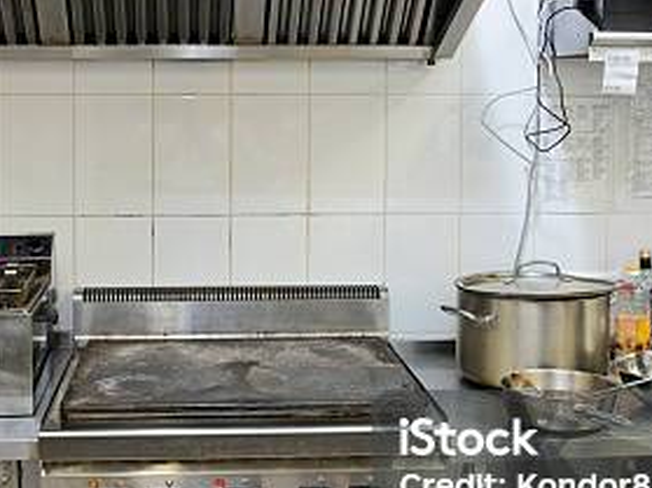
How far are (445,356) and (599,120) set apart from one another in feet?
2.34

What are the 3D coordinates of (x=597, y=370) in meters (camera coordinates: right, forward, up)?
(0.58, 2.72, -0.27)

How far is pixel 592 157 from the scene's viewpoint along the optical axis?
3199 mm

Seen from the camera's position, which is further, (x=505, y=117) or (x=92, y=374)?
(x=505, y=117)

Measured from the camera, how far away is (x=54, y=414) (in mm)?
2390

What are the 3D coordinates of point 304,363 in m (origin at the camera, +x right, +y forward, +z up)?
(-0.05, 2.79, -0.26)

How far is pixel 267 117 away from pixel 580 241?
847 mm

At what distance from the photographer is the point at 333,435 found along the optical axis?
235cm

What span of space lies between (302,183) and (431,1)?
0.54 m

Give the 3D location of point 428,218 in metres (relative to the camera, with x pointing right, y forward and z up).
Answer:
(0.25, 3.15, 0.06)

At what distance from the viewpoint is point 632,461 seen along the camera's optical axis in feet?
8.31

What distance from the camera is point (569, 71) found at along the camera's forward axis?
10.4 ft

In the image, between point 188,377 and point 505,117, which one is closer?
point 188,377

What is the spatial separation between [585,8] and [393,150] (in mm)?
558

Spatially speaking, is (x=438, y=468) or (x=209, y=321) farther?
(x=209, y=321)

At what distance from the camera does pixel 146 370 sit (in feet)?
8.90

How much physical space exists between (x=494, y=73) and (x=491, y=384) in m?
0.84

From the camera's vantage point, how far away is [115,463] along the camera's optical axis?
234 centimetres

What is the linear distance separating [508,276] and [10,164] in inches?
48.1

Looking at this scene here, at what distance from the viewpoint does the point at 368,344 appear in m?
2.98

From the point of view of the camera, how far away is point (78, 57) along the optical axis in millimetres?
2956
